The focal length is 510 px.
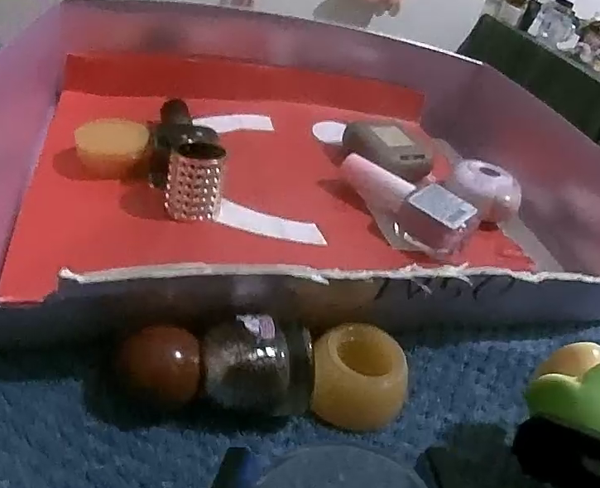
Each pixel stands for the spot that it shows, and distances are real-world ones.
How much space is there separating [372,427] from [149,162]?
163 millimetres

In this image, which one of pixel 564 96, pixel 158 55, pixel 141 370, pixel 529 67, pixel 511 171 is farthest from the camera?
pixel 529 67

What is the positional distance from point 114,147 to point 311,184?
0.106 meters

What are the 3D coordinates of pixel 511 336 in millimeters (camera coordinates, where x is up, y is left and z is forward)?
(-39, -95, 212)

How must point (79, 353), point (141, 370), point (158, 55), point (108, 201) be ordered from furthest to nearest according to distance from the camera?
1. point (158, 55)
2. point (108, 201)
3. point (79, 353)
4. point (141, 370)

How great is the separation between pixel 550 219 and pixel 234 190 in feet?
0.672

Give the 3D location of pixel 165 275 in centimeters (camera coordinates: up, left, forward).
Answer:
(-0.7, 3.5, 12.9)

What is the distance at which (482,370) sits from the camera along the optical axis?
18.9 cm

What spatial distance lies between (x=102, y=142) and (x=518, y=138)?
272 millimetres

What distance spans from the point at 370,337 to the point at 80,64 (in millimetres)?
251

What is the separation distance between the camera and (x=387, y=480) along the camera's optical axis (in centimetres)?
9.6

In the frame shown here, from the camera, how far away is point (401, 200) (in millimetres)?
253

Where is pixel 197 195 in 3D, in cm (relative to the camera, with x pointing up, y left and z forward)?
(2.1, 4.3, 21.1)

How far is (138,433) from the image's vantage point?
134mm

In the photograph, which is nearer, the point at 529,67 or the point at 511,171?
the point at 511,171

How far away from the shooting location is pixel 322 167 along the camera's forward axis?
29.5cm

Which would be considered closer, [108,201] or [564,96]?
[108,201]

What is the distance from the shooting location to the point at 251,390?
0.136 meters

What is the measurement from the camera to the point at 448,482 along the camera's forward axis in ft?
0.302

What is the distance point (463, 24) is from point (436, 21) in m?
0.105

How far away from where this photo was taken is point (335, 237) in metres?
0.238

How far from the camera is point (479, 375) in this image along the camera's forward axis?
7.33 inches

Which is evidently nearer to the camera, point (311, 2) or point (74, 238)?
point (74, 238)
